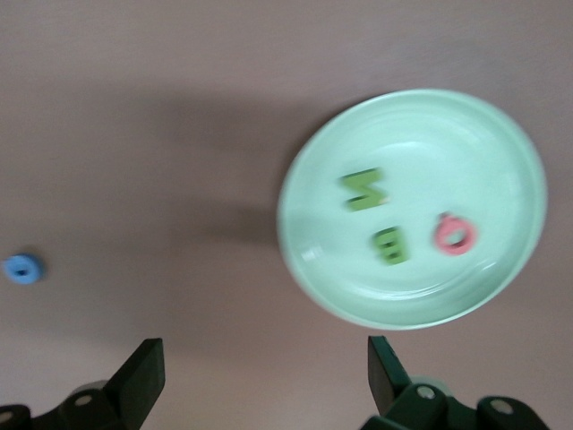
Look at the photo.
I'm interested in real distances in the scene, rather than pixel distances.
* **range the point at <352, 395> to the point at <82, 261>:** 0.305 m
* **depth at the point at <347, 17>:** 0.247 m
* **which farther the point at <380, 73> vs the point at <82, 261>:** the point at <82, 261>
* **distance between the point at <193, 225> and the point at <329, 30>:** 0.194 m
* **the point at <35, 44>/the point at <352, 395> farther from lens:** the point at <352, 395>
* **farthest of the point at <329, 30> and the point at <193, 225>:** the point at <193, 225>
